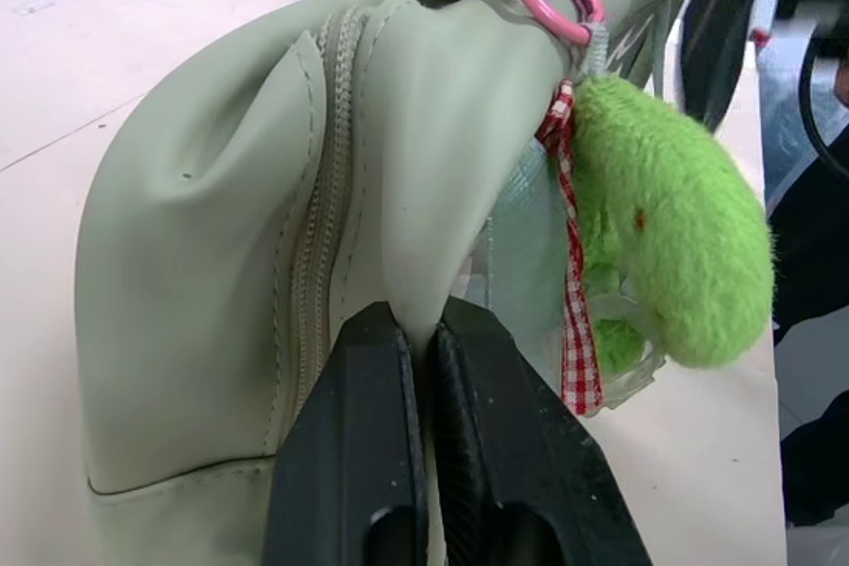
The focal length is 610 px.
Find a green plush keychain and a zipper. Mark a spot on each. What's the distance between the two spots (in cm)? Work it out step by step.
Green plush keychain: pixel (671, 220), depth ≈ 9.6 cm
Zipper: pixel (337, 39), depth ≈ 9.6 cm
Offset across the image ≈ 6.0 cm
Depth offset = 9.6 - 9.6 = 0.0 cm
Distance = sqrt(offset across the image^2 + depth offset^2) = sqrt(6.0^2 + 0.0^2) = 6.0 cm
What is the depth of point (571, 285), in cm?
12.9
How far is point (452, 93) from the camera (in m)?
0.093
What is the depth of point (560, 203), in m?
0.122
